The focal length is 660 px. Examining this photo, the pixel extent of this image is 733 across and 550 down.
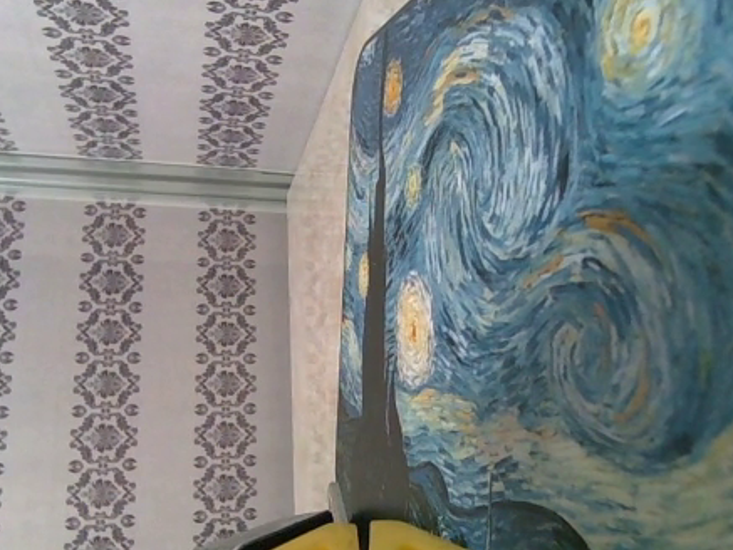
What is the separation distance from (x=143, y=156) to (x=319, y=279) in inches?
12.58

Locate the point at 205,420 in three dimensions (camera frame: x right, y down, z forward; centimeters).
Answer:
(-18.7, 16.8, 75.5)

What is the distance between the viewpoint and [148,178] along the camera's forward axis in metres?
0.802

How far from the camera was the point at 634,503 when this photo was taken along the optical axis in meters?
0.080

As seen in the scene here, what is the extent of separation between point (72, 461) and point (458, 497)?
2.286ft

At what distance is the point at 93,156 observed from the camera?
30.40 inches

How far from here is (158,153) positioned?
77.6 cm

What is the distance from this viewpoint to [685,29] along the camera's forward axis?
3.09 inches

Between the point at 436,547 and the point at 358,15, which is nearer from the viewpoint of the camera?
the point at 436,547

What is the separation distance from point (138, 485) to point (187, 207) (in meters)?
0.337

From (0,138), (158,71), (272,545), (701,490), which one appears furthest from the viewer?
(0,138)

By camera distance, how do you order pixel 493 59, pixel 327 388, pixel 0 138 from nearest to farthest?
1. pixel 493 59
2. pixel 327 388
3. pixel 0 138

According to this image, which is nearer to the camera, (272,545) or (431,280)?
(431,280)

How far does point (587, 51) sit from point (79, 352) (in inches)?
29.48

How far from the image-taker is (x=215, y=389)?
30.28 inches

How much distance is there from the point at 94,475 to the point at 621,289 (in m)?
0.738

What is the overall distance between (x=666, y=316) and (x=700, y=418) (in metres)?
0.012

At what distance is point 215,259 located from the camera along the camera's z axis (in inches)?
32.11

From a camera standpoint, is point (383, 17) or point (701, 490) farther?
point (383, 17)

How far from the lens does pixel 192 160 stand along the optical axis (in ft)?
2.599

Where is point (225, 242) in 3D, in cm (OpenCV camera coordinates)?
(-17.6, -4.0, 82.5)

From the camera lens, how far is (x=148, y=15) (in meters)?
0.553

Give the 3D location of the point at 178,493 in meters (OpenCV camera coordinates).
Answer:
(-0.211, 0.245, 0.724)
